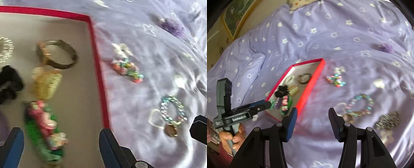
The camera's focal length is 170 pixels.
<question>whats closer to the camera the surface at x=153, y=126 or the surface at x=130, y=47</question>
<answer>surface at x=153, y=126</answer>
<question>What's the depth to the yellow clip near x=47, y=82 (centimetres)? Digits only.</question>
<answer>19.8</answer>
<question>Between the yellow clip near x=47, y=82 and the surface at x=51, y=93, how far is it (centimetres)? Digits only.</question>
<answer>1.4</answer>
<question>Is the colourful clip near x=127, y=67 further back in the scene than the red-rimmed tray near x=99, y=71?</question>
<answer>yep</answer>
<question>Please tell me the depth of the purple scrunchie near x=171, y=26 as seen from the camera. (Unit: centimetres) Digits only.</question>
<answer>48.6</answer>
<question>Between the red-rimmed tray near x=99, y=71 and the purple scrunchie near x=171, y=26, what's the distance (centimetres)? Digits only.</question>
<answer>36.1</answer>
